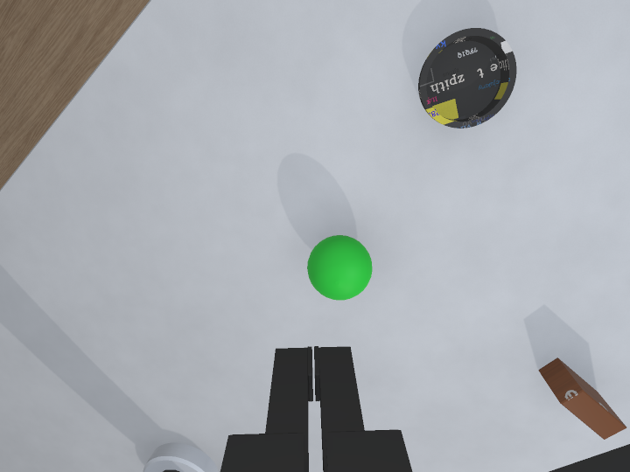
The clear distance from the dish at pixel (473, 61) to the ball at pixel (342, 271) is 10.3 cm.
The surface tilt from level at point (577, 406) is 0°.
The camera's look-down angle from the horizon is 68°.
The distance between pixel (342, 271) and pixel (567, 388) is 21.6 cm.
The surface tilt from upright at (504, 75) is 6°.
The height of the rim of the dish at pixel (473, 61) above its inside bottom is 1.3 cm.
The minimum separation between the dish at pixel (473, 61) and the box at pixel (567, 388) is 22.5 cm.
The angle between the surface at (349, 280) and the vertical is 69°.
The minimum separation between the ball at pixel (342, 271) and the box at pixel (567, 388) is 18.6 cm.
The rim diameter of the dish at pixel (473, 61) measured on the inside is 5.2 cm.
